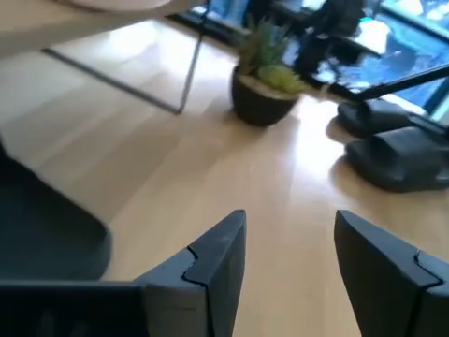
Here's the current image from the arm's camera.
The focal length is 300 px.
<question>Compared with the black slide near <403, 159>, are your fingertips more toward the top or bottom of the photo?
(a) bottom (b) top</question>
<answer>a</answer>
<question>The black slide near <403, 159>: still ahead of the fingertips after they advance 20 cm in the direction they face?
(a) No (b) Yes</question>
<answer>b</answer>
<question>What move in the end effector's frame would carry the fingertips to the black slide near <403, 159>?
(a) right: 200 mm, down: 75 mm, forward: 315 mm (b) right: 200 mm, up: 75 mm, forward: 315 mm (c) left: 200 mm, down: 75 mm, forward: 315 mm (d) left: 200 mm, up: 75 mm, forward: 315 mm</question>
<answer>a</answer>
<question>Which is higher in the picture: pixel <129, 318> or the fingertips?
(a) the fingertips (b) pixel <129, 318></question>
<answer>a</answer>
